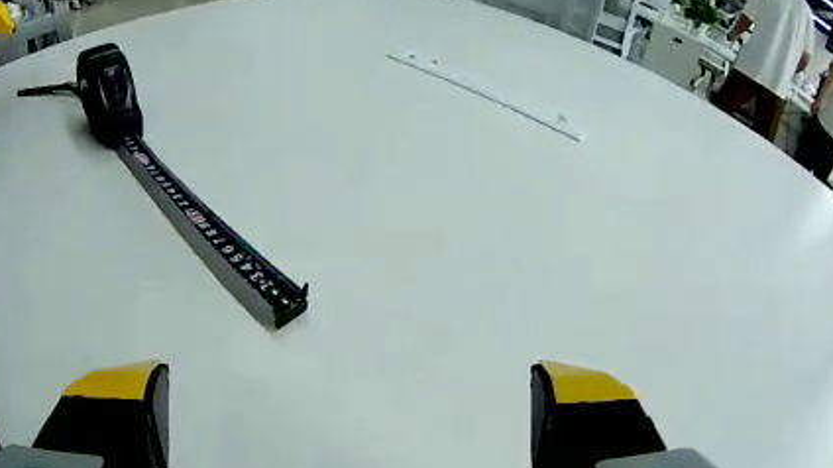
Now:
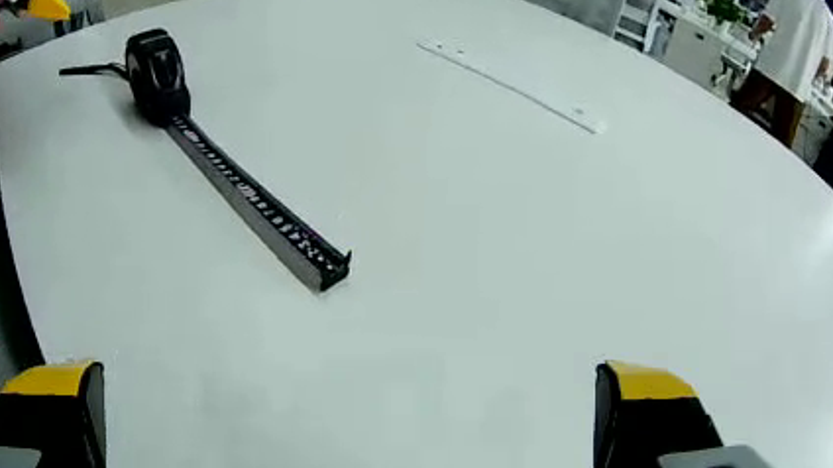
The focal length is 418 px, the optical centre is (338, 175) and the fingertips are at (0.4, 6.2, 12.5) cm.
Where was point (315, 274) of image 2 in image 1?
[269, 311]
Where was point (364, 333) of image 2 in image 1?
[324, 374]
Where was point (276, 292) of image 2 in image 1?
[228, 328]
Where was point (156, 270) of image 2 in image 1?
[99, 304]
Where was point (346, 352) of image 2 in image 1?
[304, 397]
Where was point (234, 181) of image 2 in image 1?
[183, 207]
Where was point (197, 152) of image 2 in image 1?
[146, 175]
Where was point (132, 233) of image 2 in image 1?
[77, 263]
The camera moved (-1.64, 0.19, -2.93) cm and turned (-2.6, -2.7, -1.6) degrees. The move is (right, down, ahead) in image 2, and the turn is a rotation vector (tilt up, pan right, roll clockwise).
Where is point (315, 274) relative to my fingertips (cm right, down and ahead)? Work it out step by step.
Match in image 1: (269, 311)
Lens distortion: too large to triangulate
Estimated depth ~ 26.0 cm
Right of the camera = (x - centre x) * depth / focal length = (315 - 338) * 26.0 / 418 = -1.4 cm
Down from the camera = (y - centre y) * depth / focal length = (274 - 175) * 26.0 / 418 = 6.2 cm
From the fingertips = (right, down, depth) - fingertips = (-1.4, 6.2, 26.0) - (0.4, 6.2, 12.5) = (-1.8, 0.0, 13.5) cm
Between the fingers? no
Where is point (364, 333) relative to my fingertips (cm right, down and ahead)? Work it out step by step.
Match in image 1: (324, 374)
Lens distortion: too large to triangulate
Estimated depth ~ 24.2 cm
Right of the camera ~ 1.6 cm
Down from the camera ~ 9.6 cm
From the fingertips = (right, down, depth) - fingertips = (1.6, 9.6, 24.2) - (0.4, 6.2, 12.5) = (1.2, 3.4, 11.7) cm
Between the fingers? no
